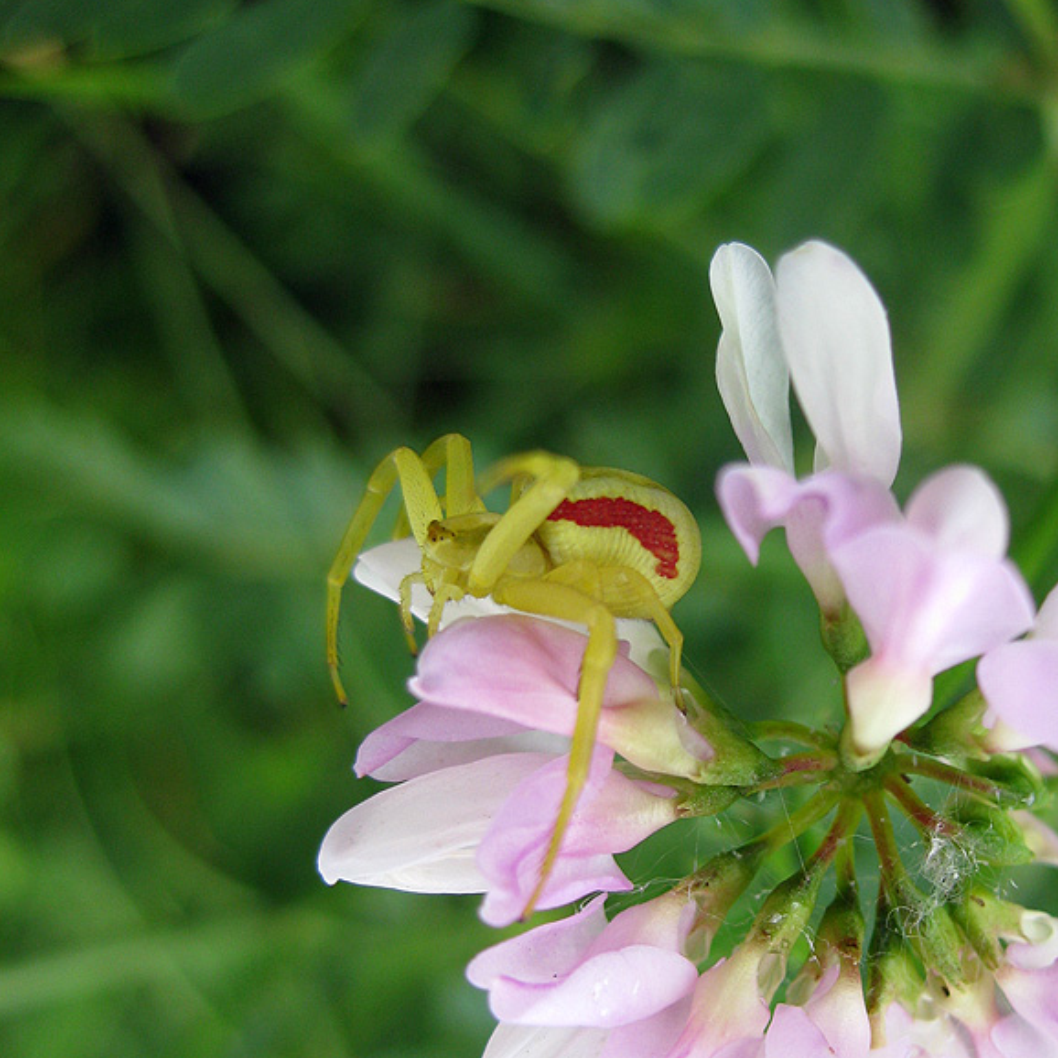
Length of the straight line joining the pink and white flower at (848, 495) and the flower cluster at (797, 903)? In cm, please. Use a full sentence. As the crow flies, the pink and white flower at (848, 495) to the flower cluster at (797, 903) is 1.4 cm.
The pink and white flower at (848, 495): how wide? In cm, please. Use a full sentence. The width of the pink and white flower at (848, 495) is 0.6 cm.
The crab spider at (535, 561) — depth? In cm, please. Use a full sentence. The estimated depth of the crab spider at (535, 561) from the camera is 5.8 cm.
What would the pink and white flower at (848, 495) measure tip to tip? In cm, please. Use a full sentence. The estimate for the length of the pink and white flower at (848, 495) is 1.2 cm.
